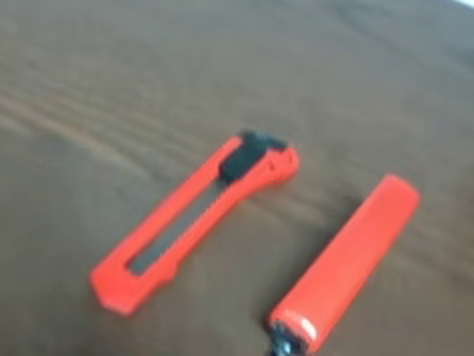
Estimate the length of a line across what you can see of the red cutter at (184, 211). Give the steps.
Real size ≈ 2.6 cm
Endpoints: (170, 194), (205, 235)
Apparent size = sqrt((205 - 170)^2 + (235 - 194)^2) = 54 px
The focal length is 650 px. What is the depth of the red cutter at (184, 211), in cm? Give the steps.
Depth = focal length * real size / apparent size = 650 * 2.6 / 54 = 31.3 cm
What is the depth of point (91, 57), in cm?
37.7
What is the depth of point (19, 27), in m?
0.378
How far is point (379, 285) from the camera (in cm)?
31.4
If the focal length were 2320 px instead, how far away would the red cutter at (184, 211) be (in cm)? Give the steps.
Depth = focal length * real size / apparent size = 2320 * 2.6 / 54 = 111.7 cm
